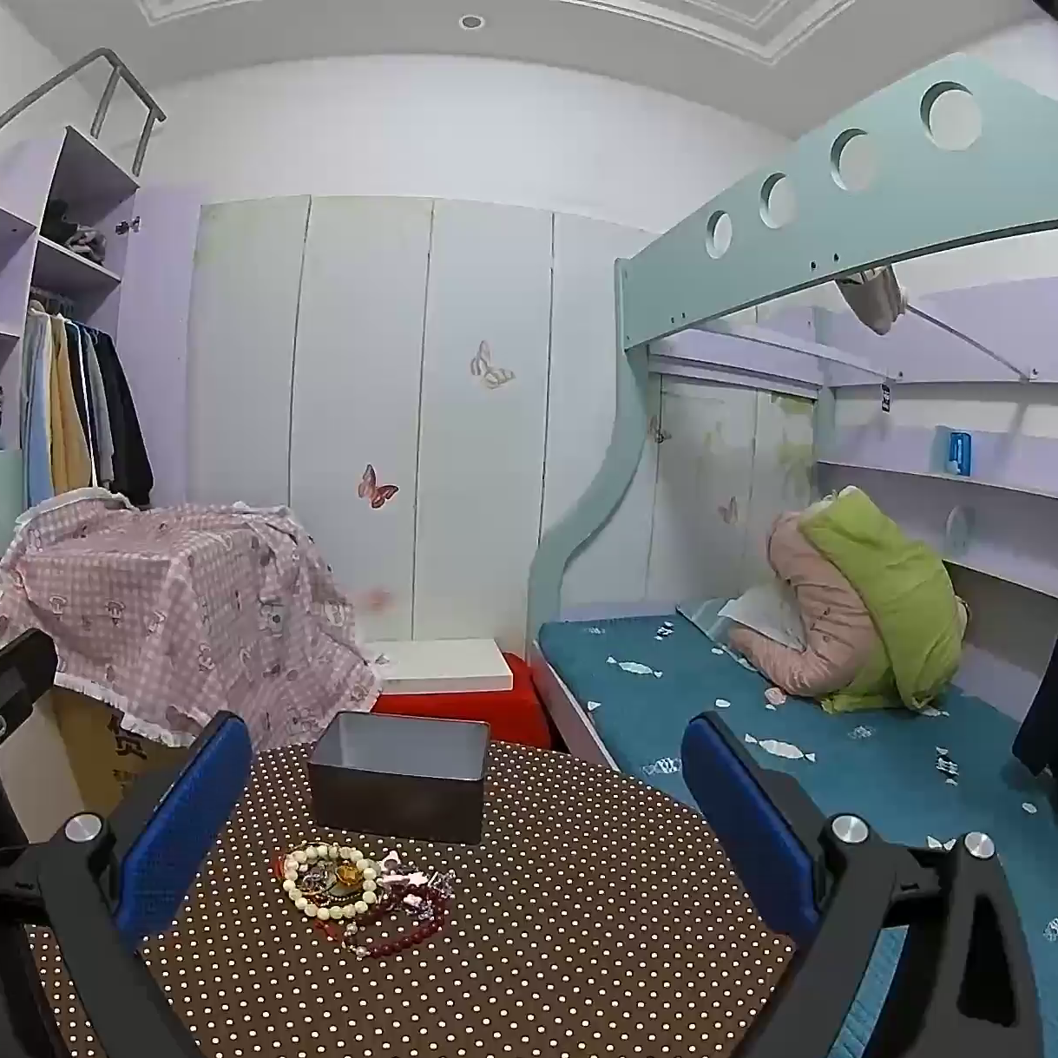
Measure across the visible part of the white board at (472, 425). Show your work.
True size: about 39.2 cm
Opposite edges: (420, 423), (544, 429)
Size in pixels = sqrt((544 - 420)^2 + (429 - 423)^2) = 124 px
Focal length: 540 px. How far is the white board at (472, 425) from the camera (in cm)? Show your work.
Depth = focal length * true size / size in pixels = 540 * 39.2 / 124 = 170.7 cm
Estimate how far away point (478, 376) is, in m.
1.590
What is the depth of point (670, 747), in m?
1.017
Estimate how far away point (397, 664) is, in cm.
153.8
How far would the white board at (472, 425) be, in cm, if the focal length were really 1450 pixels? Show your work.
Depth = focal length * true size / size in pixels = 1450 * 39.2 / 124 = 458.4 cm
